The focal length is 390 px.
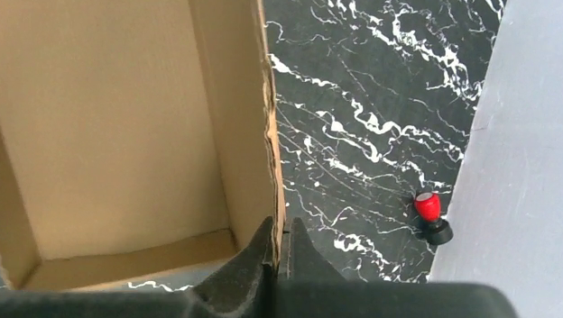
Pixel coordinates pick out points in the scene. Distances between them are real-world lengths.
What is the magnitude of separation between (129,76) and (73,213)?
0.132 meters

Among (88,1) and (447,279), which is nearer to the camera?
(88,1)

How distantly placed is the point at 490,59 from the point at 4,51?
2.183 feet

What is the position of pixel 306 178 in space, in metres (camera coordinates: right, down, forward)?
(0.032, 0.026, 0.499)

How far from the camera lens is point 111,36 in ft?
1.147

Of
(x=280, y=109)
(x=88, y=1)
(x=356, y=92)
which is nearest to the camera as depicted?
(x=88, y=1)

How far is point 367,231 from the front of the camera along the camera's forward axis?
547 mm

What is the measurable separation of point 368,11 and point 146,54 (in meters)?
0.312

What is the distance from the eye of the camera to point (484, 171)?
59.6 centimetres

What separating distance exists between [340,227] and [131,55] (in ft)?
1.079

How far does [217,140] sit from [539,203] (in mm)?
441

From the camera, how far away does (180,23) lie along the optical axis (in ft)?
1.182

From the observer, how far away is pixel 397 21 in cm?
55.4

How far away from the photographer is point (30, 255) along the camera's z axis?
1.126 feet

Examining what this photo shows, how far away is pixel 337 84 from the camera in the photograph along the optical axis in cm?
51.4

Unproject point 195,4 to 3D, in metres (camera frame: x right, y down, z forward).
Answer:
(-0.075, -0.135, 0.355)

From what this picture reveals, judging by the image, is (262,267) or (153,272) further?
(153,272)

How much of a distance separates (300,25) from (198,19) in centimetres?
16.7

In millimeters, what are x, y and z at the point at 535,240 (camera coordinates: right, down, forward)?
(341, 109, 498)

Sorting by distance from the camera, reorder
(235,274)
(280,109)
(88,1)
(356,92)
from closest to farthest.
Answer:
1. (235,274)
2. (88,1)
3. (280,109)
4. (356,92)

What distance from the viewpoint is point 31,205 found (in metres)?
0.348

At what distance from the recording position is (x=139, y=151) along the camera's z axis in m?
0.366
